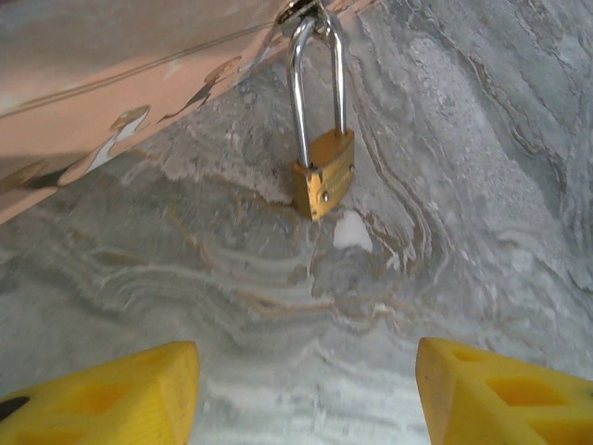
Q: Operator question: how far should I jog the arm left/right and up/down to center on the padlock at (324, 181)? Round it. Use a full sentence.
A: Aiming the tool tip at the padlock at (324, 181) without moving forward requires 1 cm to the right and 3 cm up.
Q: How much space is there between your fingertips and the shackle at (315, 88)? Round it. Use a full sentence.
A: The shackle at (315, 88) lies roughly 12 cm from the fingertips.
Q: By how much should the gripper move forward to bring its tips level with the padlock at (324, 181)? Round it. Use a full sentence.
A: The forward offset of the padlock at (324, 181) from the gripper's fingertips along the tool axis is 6 cm.
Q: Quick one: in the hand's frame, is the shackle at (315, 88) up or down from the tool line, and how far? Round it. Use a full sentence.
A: The up/down move of the end effector in its own frame that lines it up with the shackle at (315, 88) is 6 cm up.
